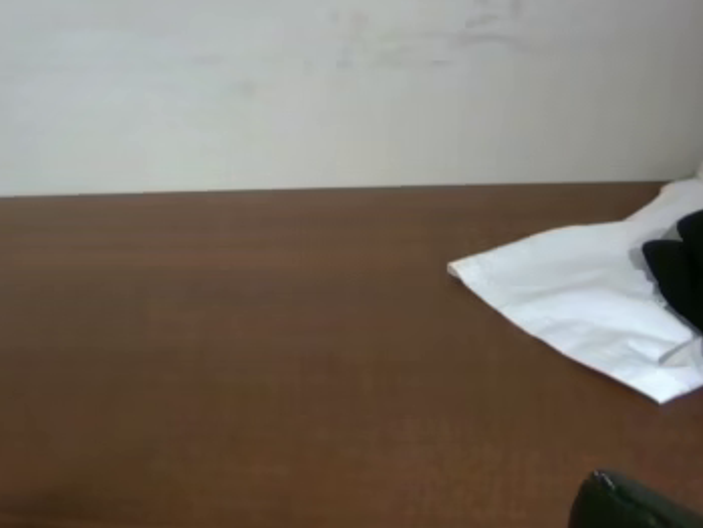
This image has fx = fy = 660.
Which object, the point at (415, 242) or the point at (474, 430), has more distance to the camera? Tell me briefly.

the point at (415, 242)

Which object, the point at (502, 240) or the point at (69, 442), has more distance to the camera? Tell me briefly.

the point at (502, 240)

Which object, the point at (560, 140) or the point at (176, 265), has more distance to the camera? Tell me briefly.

the point at (560, 140)

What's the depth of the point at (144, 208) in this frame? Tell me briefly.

Estimated at 59.9 centimetres.

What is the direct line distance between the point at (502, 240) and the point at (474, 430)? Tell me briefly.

roughly 22.4 centimetres

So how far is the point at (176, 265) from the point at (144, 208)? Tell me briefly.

That's roughly 12.1 centimetres.

